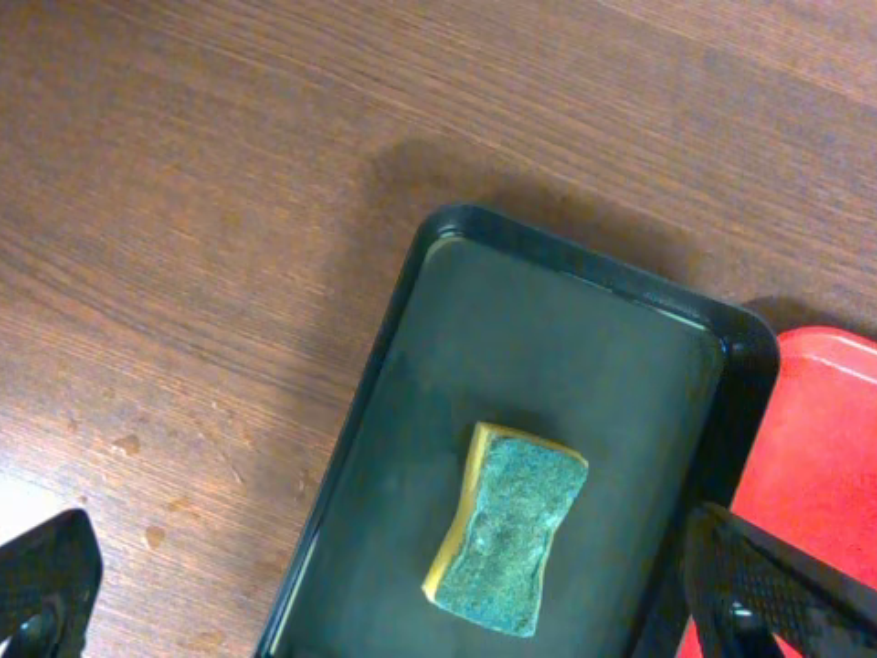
The real-world width of the sponge seen at (525,481) is close to 4.8cm.
At its longest, the sponge seen at (525,481) measures roughly 9.6cm.
